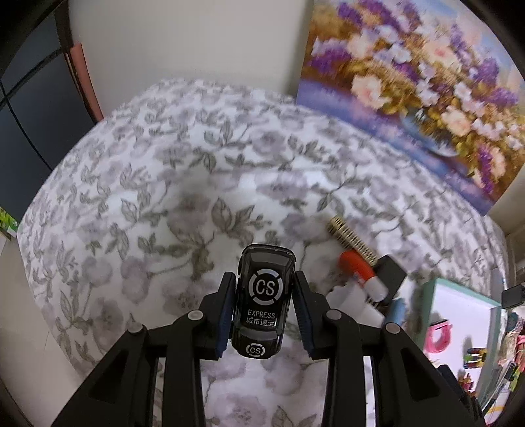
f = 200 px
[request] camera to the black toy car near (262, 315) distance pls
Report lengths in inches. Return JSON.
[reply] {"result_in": 3.8}
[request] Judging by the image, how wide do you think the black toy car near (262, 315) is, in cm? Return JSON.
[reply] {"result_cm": 2.8}
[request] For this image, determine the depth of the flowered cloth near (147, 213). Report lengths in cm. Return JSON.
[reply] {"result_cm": 26.1}
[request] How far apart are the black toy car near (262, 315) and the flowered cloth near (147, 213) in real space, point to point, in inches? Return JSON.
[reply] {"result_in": 9.6}
